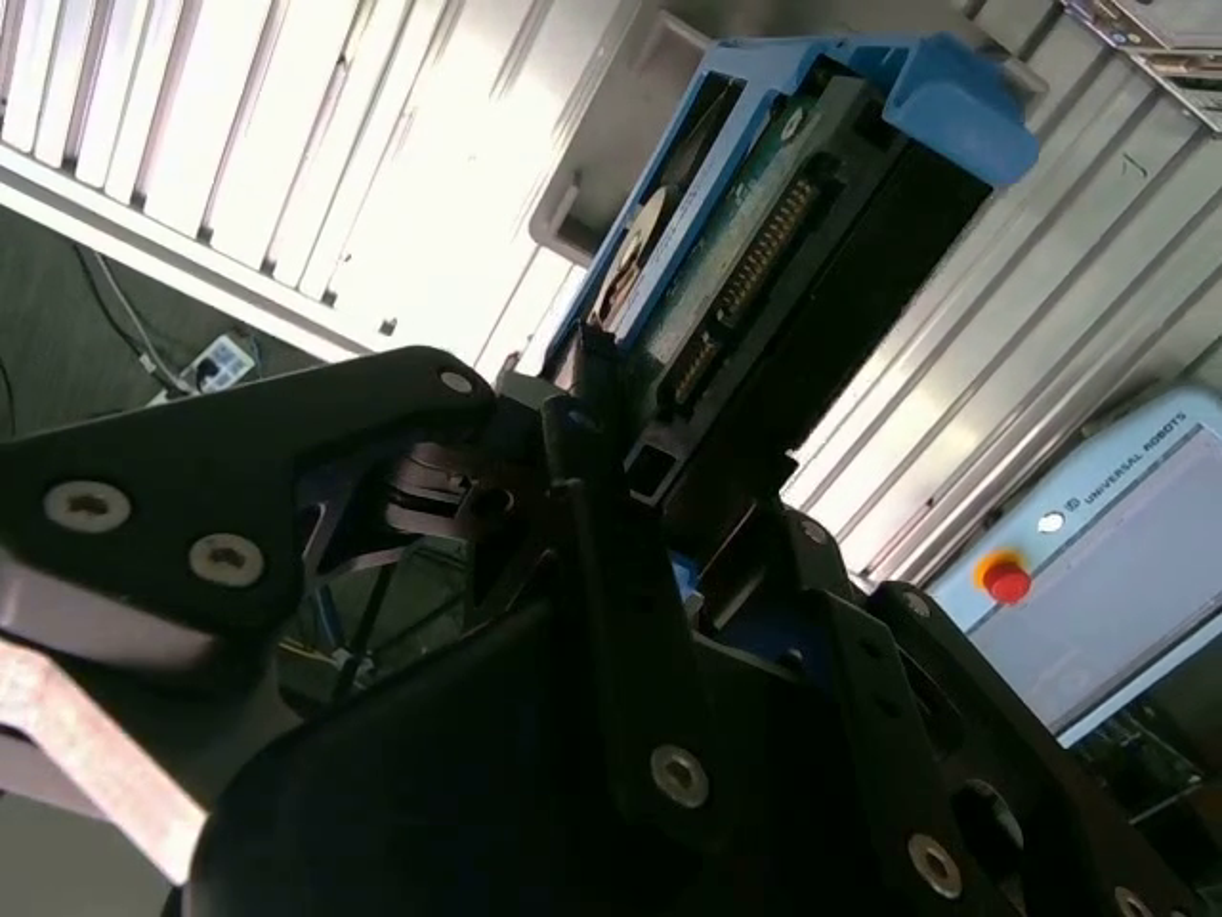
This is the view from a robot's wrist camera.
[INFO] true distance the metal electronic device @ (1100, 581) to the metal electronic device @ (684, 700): 0.602 meters
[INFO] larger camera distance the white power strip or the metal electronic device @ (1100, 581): the white power strip
